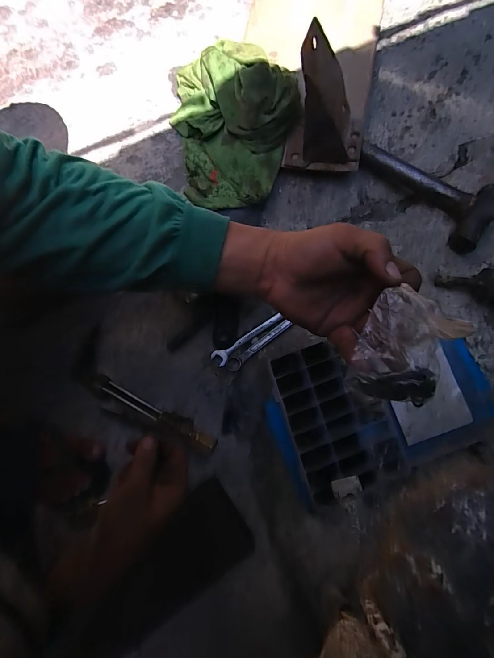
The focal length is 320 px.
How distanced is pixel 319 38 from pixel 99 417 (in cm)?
64.3

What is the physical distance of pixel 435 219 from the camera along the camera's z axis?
0.552 m

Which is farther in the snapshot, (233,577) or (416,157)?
(416,157)

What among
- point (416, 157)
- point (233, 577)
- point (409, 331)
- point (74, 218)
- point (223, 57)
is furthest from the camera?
point (416, 157)

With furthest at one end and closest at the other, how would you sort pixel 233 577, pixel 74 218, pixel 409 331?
pixel 233 577 > pixel 74 218 > pixel 409 331

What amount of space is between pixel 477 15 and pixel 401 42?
202mm

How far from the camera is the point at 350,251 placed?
0.779 feet

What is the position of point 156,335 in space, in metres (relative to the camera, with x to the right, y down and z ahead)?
(-0.153, 0.010, 0.538)

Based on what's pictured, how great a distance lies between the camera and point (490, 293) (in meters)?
0.489

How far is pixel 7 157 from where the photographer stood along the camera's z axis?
0.225 m

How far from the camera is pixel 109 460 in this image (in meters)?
0.487

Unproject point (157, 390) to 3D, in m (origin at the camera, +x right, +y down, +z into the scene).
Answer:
(-0.147, 0.102, 0.522)

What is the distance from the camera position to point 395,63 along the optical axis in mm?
662

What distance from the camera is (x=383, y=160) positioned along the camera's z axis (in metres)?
0.557

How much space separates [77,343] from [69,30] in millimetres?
682

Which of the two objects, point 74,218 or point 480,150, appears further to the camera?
point 480,150

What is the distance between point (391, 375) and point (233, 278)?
0.149m

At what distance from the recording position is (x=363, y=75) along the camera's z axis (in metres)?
0.606

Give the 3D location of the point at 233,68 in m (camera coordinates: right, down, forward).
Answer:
(-0.024, -0.464, 0.563)

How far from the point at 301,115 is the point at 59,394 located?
656mm

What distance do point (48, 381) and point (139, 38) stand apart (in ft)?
2.395

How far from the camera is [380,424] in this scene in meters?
0.405

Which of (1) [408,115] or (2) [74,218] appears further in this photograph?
(1) [408,115]
